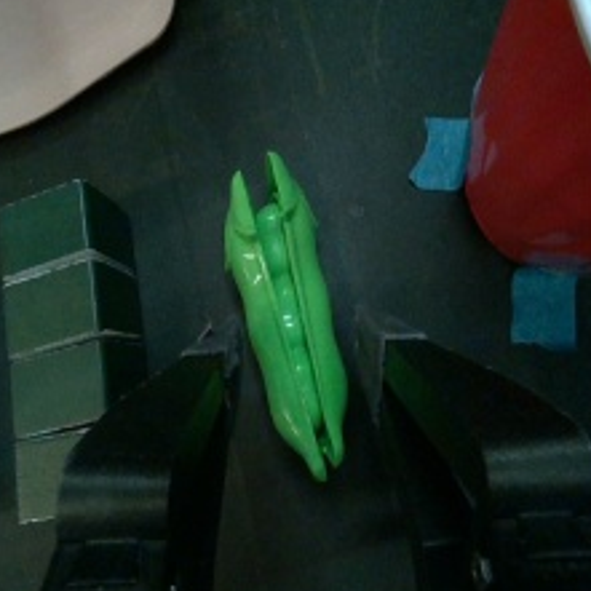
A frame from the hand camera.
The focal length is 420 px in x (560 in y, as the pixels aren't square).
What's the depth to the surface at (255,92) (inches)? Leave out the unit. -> 6.9
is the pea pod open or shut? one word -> open
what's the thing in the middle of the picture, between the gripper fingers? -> it's a toy green pea pod with peas inside.
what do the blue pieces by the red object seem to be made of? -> blue masking tape
